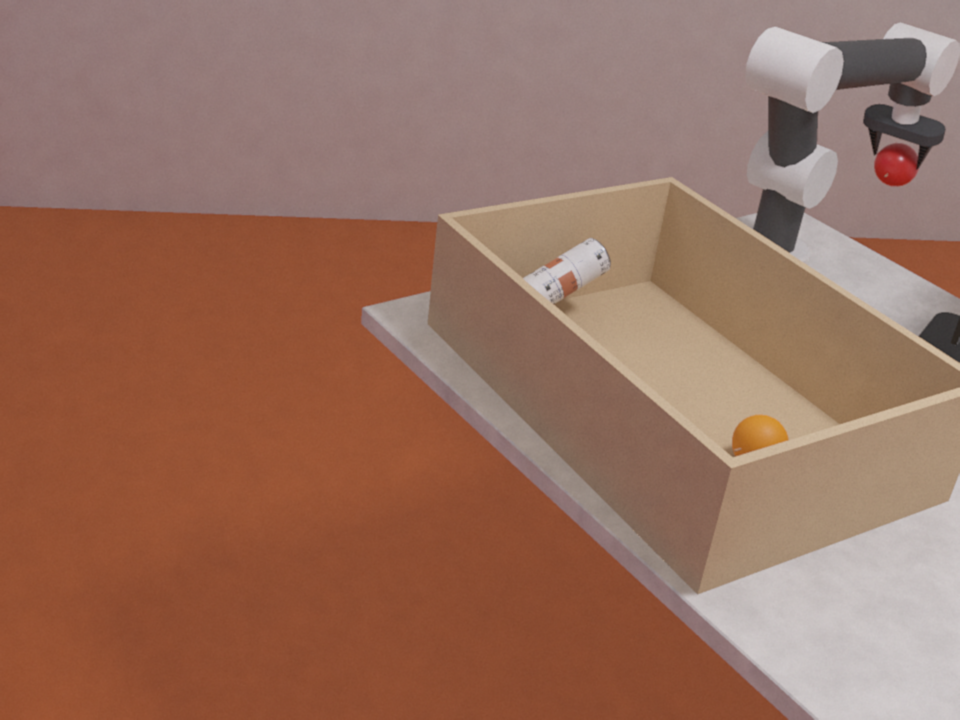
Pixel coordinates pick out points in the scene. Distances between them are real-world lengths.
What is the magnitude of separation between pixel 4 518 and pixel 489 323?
5.099 feet

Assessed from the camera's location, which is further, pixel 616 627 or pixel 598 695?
pixel 616 627

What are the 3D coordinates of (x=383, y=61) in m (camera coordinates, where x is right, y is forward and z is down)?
(-0.295, 3.835, -0.912)

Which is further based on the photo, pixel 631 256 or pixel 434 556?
pixel 434 556

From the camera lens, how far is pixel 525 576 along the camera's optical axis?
272.5cm

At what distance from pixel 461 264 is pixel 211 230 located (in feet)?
8.020

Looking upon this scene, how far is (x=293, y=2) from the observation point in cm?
370.1

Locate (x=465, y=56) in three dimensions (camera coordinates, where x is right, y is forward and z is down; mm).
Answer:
(-45, 3861, -933)

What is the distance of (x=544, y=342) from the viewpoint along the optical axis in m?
1.507

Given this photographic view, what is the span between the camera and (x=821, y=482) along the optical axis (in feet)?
4.454

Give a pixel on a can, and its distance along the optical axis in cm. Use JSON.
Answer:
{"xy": [571, 270], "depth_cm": 172.7}

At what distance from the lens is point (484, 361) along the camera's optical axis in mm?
1642

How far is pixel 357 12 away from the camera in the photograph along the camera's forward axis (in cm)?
374.3

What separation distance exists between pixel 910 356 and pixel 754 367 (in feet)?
0.871

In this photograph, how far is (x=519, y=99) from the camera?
3961mm

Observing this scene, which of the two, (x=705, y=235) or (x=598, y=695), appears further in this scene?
(x=598, y=695)

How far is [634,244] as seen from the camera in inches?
73.94

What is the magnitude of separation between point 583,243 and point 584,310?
0.124m
